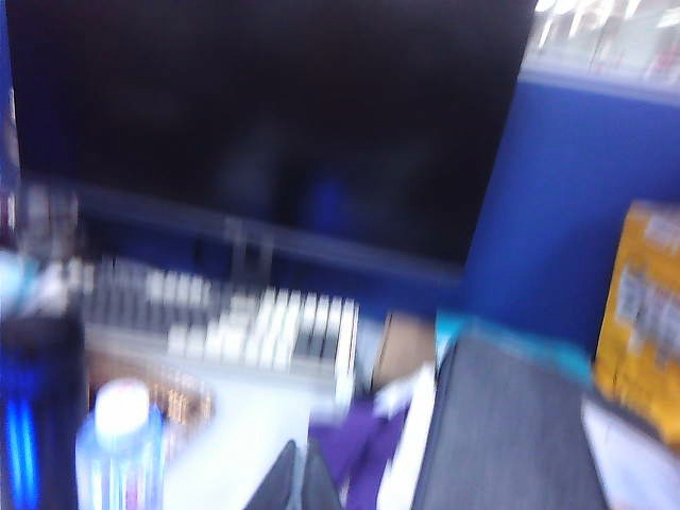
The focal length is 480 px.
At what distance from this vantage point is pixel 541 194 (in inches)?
26.84

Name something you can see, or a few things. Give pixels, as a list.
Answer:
- bottle (119, 446)
- thermos cup (40, 410)

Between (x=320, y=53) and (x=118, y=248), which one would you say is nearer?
(x=320, y=53)

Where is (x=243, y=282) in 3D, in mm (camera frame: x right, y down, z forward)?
(-166, 47, 784)

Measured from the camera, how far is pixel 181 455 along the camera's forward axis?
19.58 inches

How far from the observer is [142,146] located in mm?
620

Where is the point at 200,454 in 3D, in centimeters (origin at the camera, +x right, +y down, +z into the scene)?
(-15.1, 20.8, 50.3)

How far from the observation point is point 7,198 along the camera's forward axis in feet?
2.431

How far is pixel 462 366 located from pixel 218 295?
364mm

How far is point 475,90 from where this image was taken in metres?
0.544

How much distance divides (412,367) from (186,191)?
0.387 m

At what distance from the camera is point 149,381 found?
0.566 meters

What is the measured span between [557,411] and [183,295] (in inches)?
19.90

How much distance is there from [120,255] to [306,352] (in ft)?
1.371

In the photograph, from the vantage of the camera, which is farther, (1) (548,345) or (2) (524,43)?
(1) (548,345)

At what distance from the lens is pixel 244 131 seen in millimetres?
593

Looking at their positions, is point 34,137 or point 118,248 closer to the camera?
point 34,137

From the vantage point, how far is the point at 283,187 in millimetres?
614
